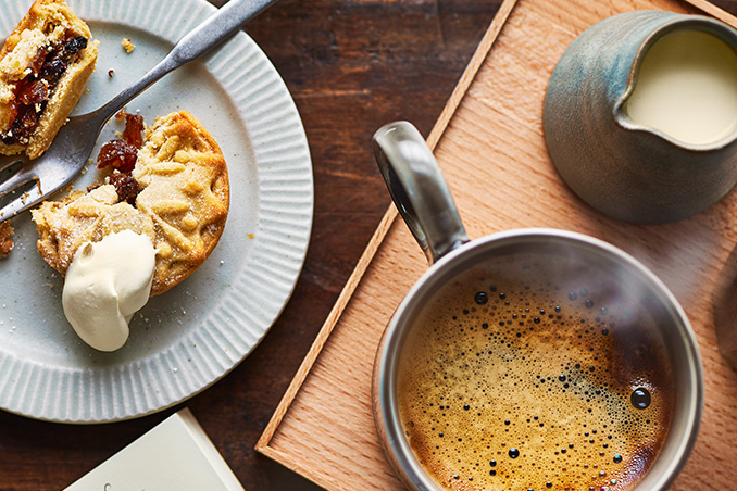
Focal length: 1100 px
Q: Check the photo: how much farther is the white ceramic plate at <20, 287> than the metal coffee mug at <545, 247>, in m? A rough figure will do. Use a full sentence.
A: The depth gap between the metal coffee mug at <545, 247> and the farther white ceramic plate at <20, 287> is 0.07 m.
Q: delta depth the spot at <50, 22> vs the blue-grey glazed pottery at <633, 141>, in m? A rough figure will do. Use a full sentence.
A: Measured from the camera, the spot at <50, 22> sits behind the blue-grey glazed pottery at <633, 141> by 0.06 m.
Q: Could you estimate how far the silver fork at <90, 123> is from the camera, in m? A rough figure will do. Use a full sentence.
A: In this image, the depth of the silver fork at <90, 123> is roughly 0.39 m.
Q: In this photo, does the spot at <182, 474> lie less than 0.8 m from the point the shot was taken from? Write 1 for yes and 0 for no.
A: 1
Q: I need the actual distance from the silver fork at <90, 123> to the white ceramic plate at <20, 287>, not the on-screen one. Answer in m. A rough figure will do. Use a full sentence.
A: The vector from the silver fork at <90, 123> to the white ceramic plate at <20, 287> has a length of 0.06 m.
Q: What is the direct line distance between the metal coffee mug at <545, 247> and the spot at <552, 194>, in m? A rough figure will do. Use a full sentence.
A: The real-world distance between the metal coffee mug at <545, 247> and the spot at <552, 194> is approximately 0.05 m.
